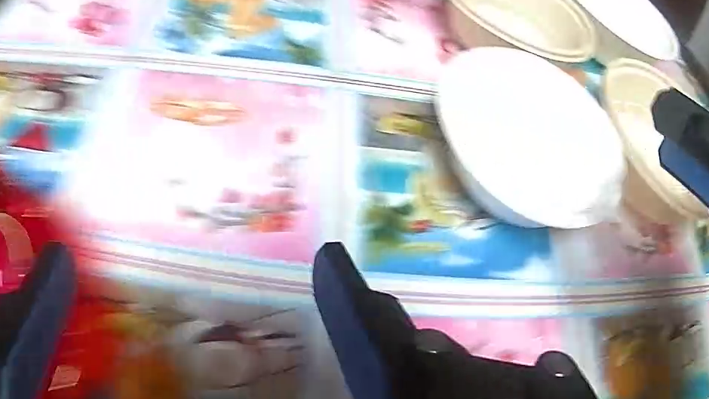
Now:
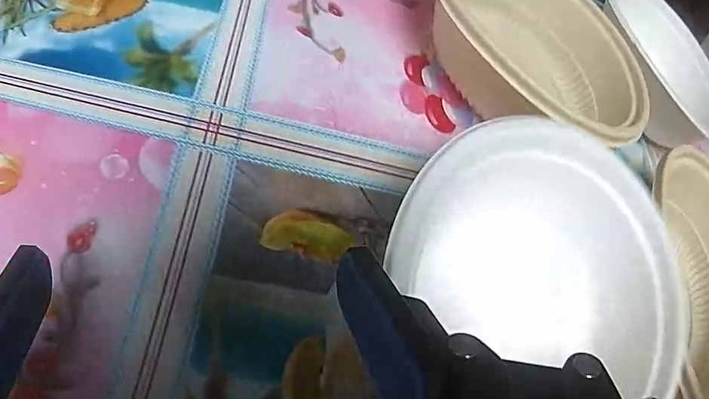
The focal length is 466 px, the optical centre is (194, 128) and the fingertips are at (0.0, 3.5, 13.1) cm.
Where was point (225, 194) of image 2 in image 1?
[358, 109]
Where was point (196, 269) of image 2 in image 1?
[353, 145]
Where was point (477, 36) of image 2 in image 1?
[480, 18]
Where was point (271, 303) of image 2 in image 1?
[395, 158]
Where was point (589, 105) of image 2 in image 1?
[557, 46]
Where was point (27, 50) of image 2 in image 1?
[216, 50]
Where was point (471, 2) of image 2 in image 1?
[474, 1]
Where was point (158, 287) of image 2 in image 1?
[336, 156]
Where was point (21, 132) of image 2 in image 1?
[232, 90]
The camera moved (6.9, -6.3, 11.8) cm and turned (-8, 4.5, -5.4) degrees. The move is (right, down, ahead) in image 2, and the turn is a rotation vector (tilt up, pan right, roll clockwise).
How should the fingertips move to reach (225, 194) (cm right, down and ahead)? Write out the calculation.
Match in image 1: (358, 109)
Lens distortion: small
With the camera's turn undone = (358, 109) rotated by (8, -4.5, 5.4) degrees = (324, 58)
Disparity in y = 58 - 194 = -136 px
Pixels from centre = 58 - 128 = -70 px
Depth = (focal length * move down - pixels from centre * move ahead) / disparity = (466 * (-6.3) - (-70) * 11.8) / (-136) = (-2935.8 - (-826)) / (-136) = -2109.8 / (-136) = 15.5 cm
Right of the camera = (x - centre x) * depth / focal length = (225 - 194) * 15.5 / 466 = 1.0 cm
Down from the camera = (y - centre y) * depth / focal length = (194 - 128) * 15.5 / 466 = 2.2 cm
From the fingertips = (right, down, depth) - fingertips = (1.0, 2.2, 15.5) - (0.0, 3.5, 13.1) = (1.0, -1.3, 2.4) cm
Is that point where the fingertips would close? no
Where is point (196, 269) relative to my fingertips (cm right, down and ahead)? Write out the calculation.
Match in image 1: (353, 145)
Lens distortion: small
With the camera's turn undone = (353, 145) rotated by (8, -4.5, 5.4) degrees = (314, 93)
Disparity in y = 93 - 269 = -176 px
Pixels from centre = 93 - 128 = -35 px
Depth = (focal length * move down - pixels from centre * move ahead) / disparity = (466 * (-6.3) - (-35) * 11.8) / (-176) = (-2935.8 - (-413)) / (-176) = -2522.8 / (-176) = 14.3 cm
Right of the camera = (x - centre x) * depth / focal length = (196 - 194) * 14.3 / 466 = 0.1 cm
Down from the camera = (y - centre y) * depth / focal length = (269 - 128) * 14.3 / 466 = 4.3 cm
From the fingertips = (right, down, depth) - fingertips = (0.1, 4.3, 14.3) - (0.0, 3.5, 13.1) = (0.1, 0.8, 1.2) cm
Is that point where the fingertips would close? maybe
